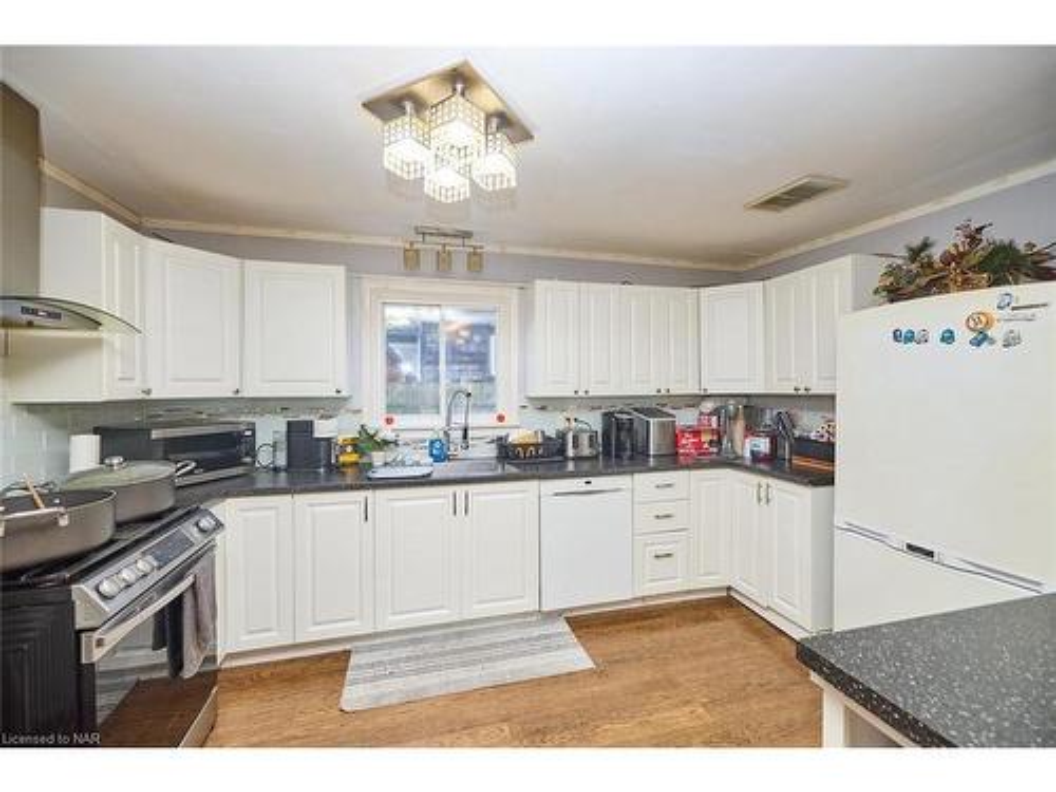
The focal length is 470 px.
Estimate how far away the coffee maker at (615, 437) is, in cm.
337.9
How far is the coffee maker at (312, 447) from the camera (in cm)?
277.9
